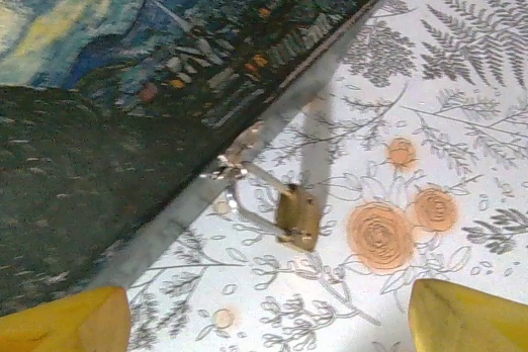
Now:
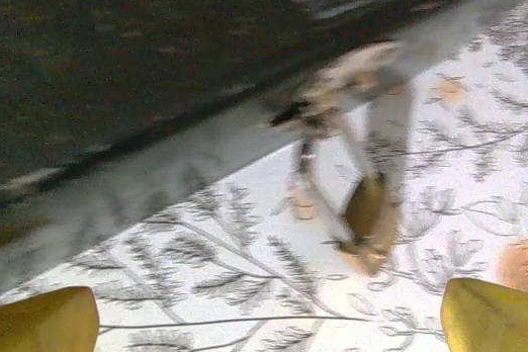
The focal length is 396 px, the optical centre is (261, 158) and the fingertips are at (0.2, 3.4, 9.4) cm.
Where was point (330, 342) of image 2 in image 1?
[213, 281]
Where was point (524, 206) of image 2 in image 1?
[369, 178]
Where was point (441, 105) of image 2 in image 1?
[303, 112]
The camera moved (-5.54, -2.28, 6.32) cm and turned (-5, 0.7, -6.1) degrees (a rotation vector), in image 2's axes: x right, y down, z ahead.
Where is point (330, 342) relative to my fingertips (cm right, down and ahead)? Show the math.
In image 1: (213, 281)
Lens distortion: small
Without the rotation = (213, 281) rotated by (5, -0.7, 6.1) degrees = (198, 238)
Disparity in x = 198 − 330 = -132 px
Pixels from centre = 198 − 261 = -63 px
Depth = (focal length × move right − pixels from centre × move ahead) / disparity = (396 × (-5.54) − (-63) × 6.32) / (-132) = (-2193.84 − (-398.16)) / (-132) = -1795.68 / (-132) = 13.6 cm
Right of the camera = (x − centre x) × depth / focal length = (330 − 261) × 13.6 / 396 = 2.4 cm
Down from the camera = (y − centre y) × depth / focal length = (342 − 158) × 13.6 / 396 = 6.3 cm
From the fingertips = (right, down, depth) − fingertips = (2.4, 6.3, 13.6) − (0.2, 3.4, 9.4) = (2.2, 2.9, 4.2) cm
Would the fingertips close on that exact spot? no
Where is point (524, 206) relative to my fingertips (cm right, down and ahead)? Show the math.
In image 1: (369, 178)
Lens distortion: small
Without the rotation = (369, 178) rotated by (5, -0.7, 6.1) degrees = (363, 155)
Disparity in x = 363 − 524 = -161 px
Pixels from centre = 363 − 261 = 102 px
Depth = (focal length × move right − pixels from centre × move ahead) / disparity = (396 × (-5.54) − 102 × 6.32) / (-161) = (-2193.84 − 644.64) / (-161) = -2838.48 / (-161) = 17.6 cm
Right of the camera ≈ 11.9 cm
Down from the camera ≈ 2.2 cm
From the fingertips = (right, down, depth) − fingertips = (11.9, 2.2, 17.6) − (0.2, 3.4, 9.4) = (11.7, -1.2, 8.2) cm
Would the fingertips close on that exact spot? no
